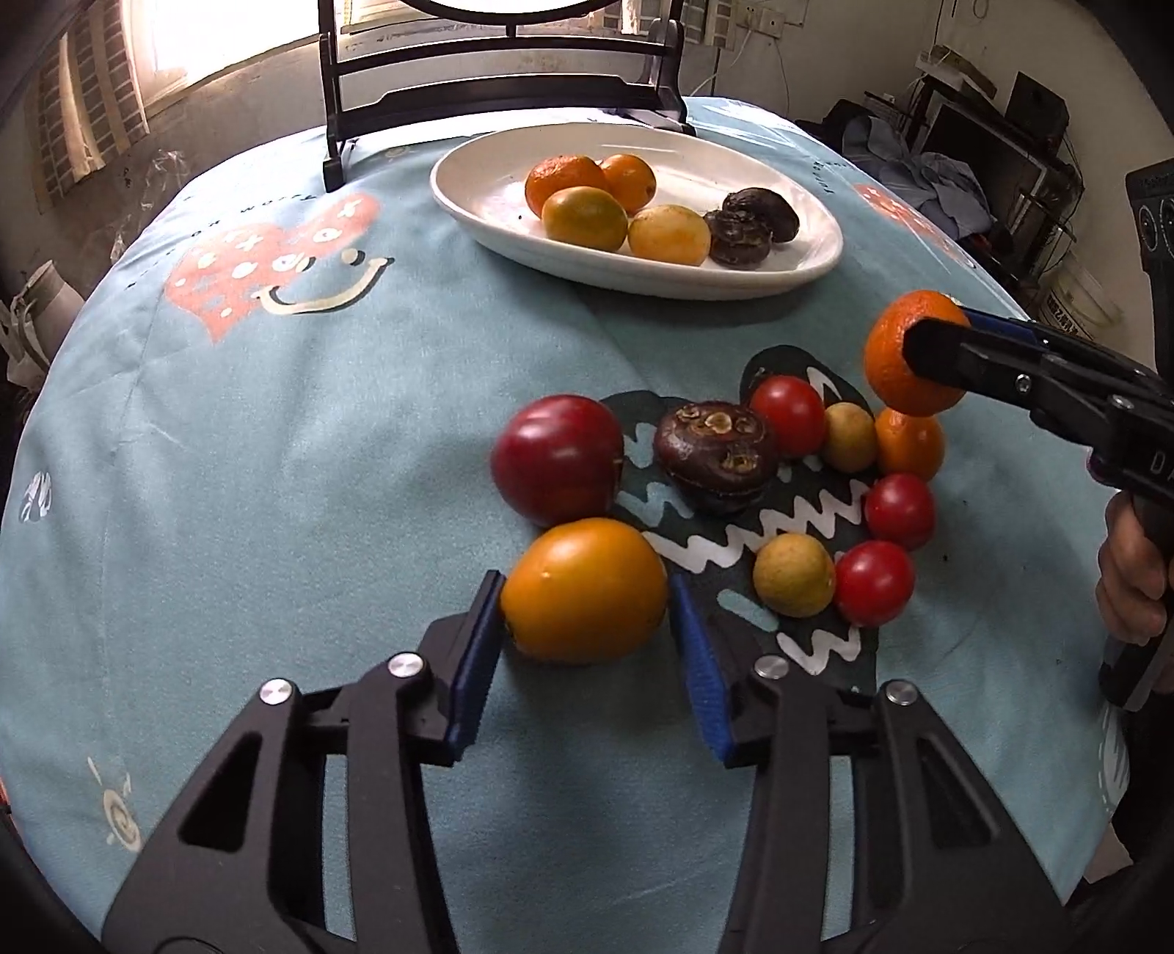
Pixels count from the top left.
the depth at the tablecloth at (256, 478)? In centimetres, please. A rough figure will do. 13 cm.
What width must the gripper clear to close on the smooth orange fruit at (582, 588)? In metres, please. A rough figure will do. 0.04 m.
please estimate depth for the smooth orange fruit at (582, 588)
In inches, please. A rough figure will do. 4 in.
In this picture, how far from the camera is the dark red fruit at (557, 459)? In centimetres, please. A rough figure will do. 12 cm.
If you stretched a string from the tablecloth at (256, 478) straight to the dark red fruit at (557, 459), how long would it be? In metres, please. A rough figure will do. 0.11 m.
